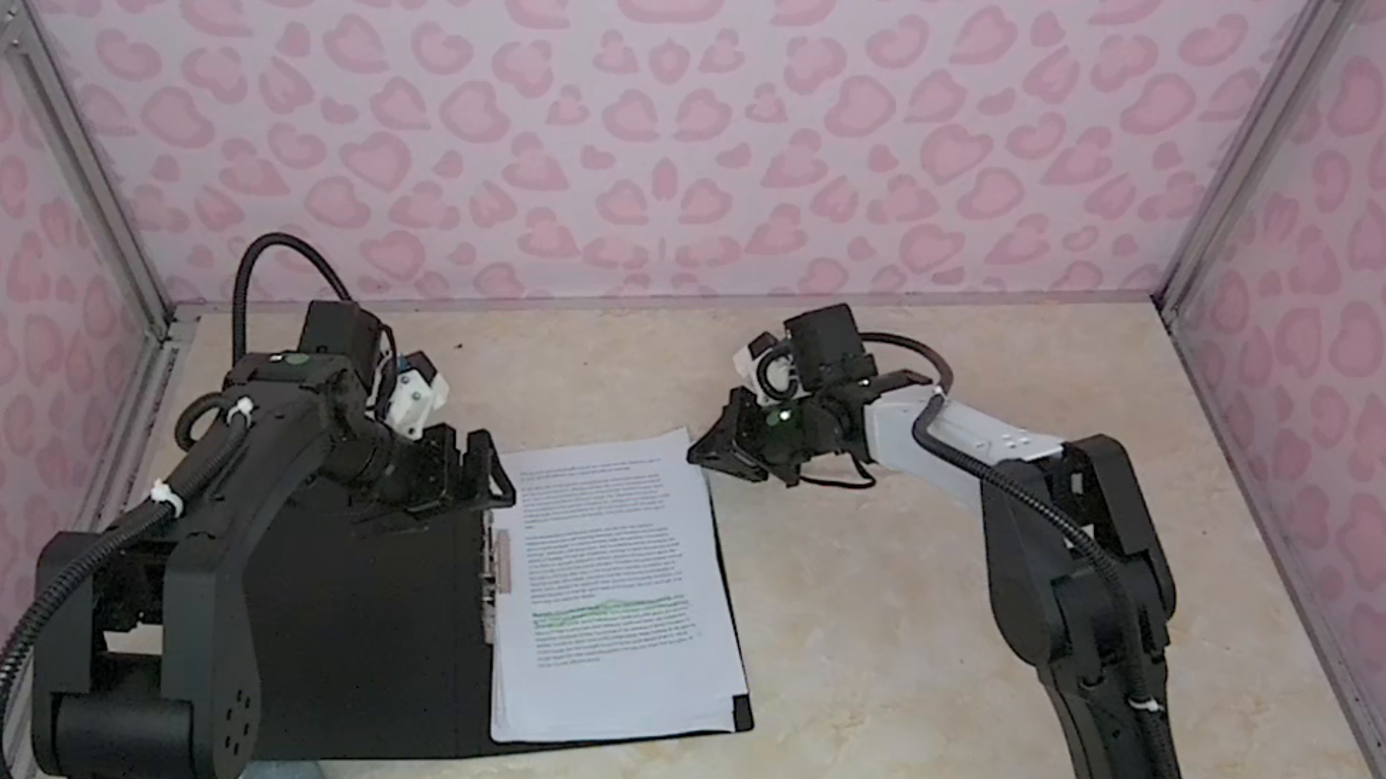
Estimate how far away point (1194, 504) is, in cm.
106.5
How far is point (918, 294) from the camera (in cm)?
126.6
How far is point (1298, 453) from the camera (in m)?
1.080
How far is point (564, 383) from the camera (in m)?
1.166
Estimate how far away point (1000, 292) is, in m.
1.269
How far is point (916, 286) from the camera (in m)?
1.258
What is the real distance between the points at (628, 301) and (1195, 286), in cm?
65.1
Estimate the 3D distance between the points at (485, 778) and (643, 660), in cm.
16.9
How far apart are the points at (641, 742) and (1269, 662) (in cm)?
57.5
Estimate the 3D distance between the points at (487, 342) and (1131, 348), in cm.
72.9
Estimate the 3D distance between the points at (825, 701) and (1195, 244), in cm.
69.2
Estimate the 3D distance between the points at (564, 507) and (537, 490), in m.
0.035
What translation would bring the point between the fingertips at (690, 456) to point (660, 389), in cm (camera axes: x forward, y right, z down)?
8.7, -2.6, -6.8
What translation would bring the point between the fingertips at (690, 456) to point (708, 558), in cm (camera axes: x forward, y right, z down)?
-6.6, 1.3, 9.4
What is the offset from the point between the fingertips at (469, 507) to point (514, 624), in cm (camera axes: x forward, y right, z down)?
2.9, 3.7, 10.9
